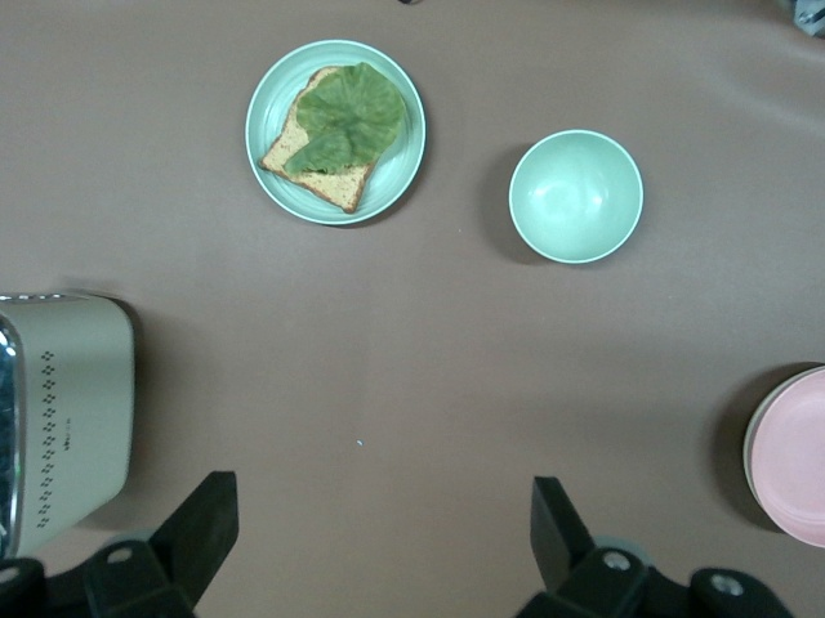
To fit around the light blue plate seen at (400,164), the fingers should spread eight inches.
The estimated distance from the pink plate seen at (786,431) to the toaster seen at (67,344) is thirty inches.
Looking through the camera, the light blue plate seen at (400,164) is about twenty-two inches away.
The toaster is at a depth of nineteen inches.
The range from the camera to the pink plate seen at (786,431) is twenty-one inches.
